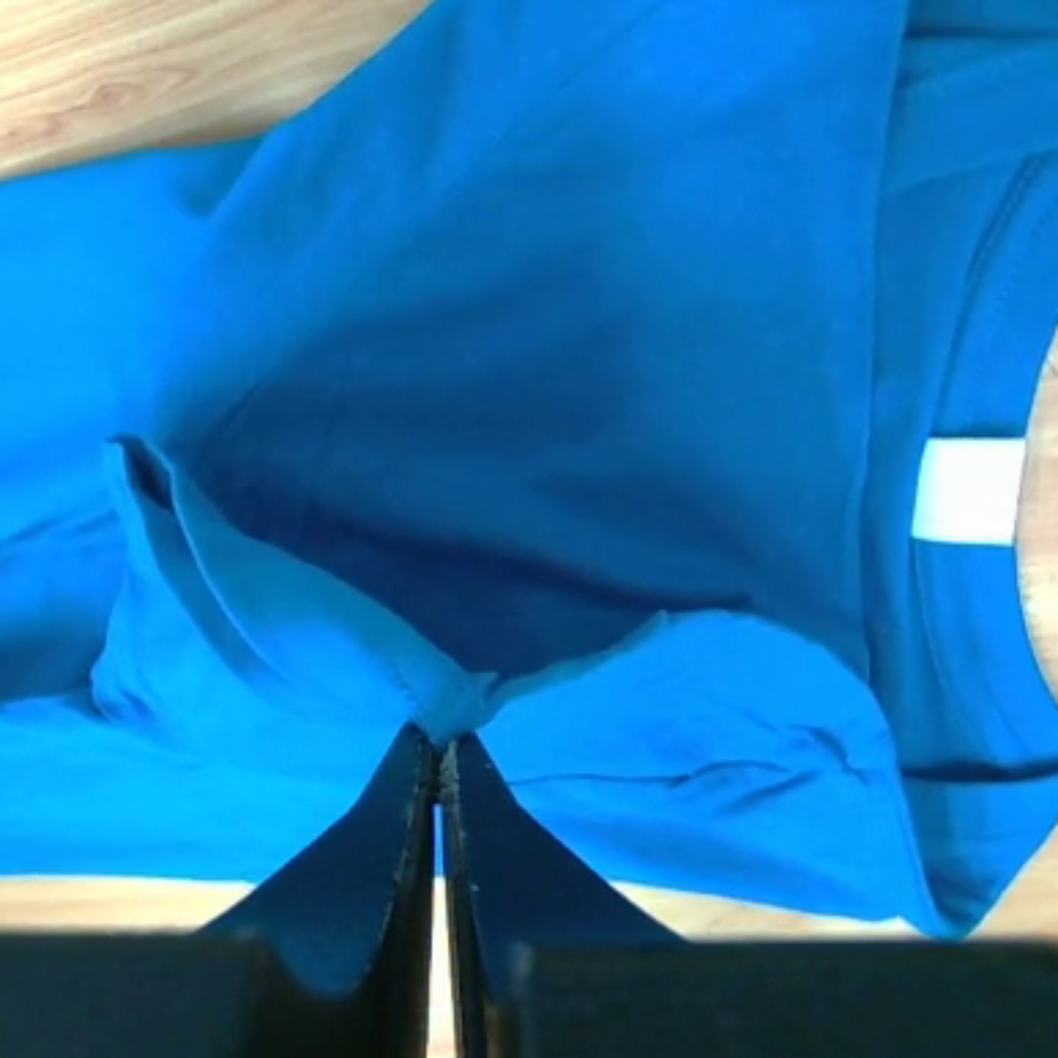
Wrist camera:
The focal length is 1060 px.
For my lab report, what is the width of the white label? (in centimetres)
2.3 cm
